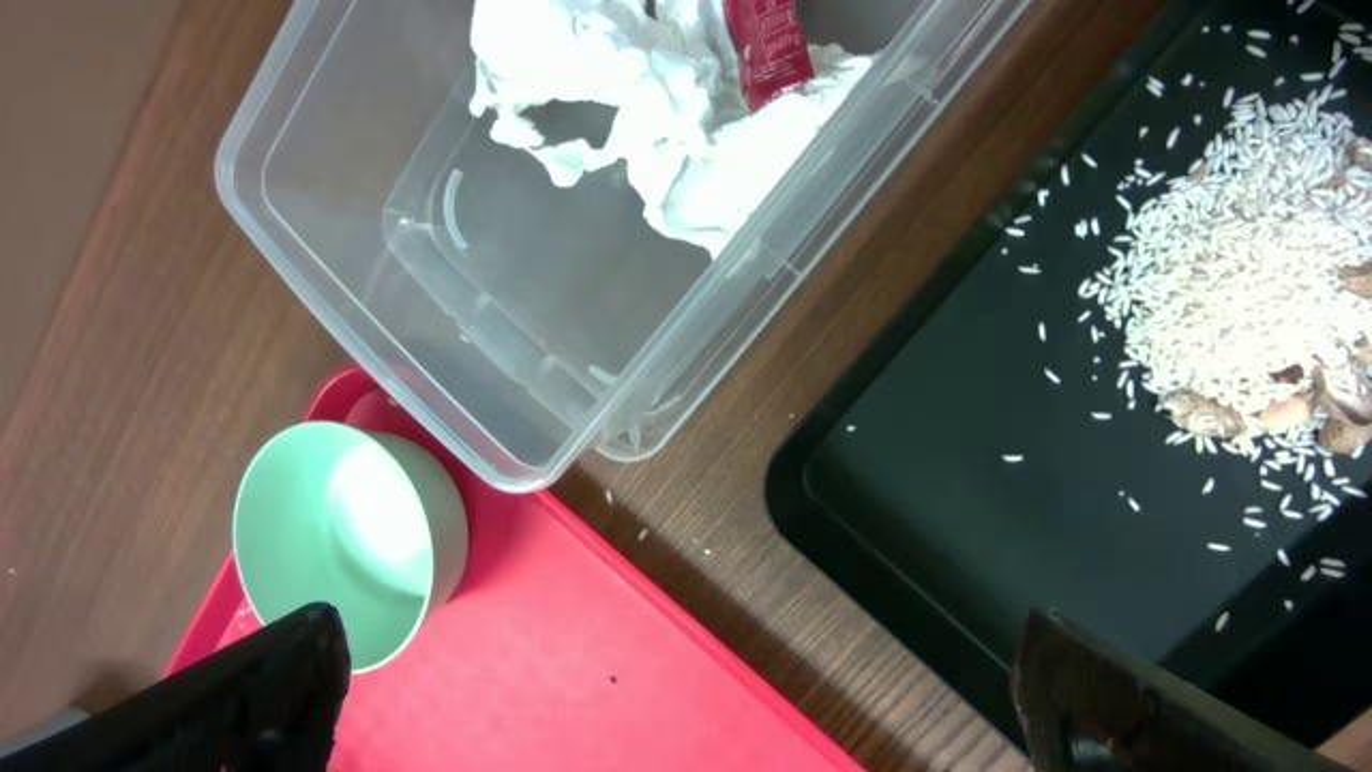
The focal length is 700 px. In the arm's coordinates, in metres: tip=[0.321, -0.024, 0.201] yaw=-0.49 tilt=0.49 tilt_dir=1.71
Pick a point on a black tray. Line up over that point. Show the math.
Black tray: at (959, 537)
Spot straight below the gripper: (831, 451)
Gap right in the picture ≈ 0.051 m
Gap up in the picture ≈ -0.033 m
Picture right, in the arm's axes = (cos(yaw), sin(yaw)) = (cos(-0.49), sin(-0.49)) = (0.882, -0.471)
Picture up, in the arm's axes = (-sin(yaw), cos(yaw)) = (0.471, 0.882)
Move = gap right × picture right + gap up × picture up = 0.051 × (0.882, -0.471) + (-0.033) × (0.471, 0.882) = (0.029, -0.053) m
Goal = tip + move = (0.321, -0.024) + (0.029, -0.053) = (0.350, -0.077) m
Distance to move = √(0.029² + (-0.053)²) = 0.060 m
Already lined up (within 0.02 m)? 0.060 ≥ 0.02, so no
